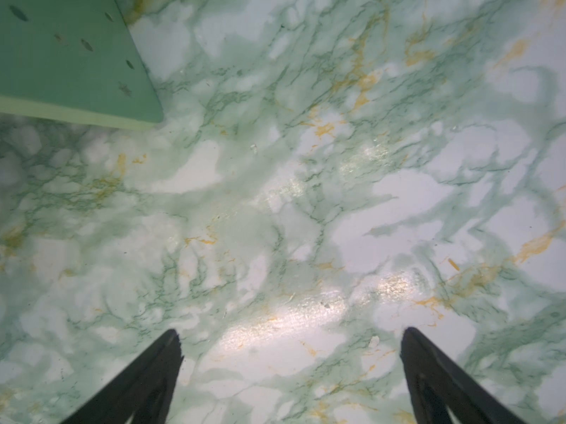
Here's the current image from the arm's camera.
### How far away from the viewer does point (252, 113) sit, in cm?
From where the picture was taken, point (252, 113) is about 16.9 centimeters away.

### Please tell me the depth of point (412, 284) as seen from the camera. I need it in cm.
The distance from the camera to point (412, 284) is 17.5 centimeters.

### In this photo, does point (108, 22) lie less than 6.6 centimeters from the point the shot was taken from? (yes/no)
No

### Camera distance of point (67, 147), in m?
Point (67, 147) lies at roughly 0.199 meters from the camera.

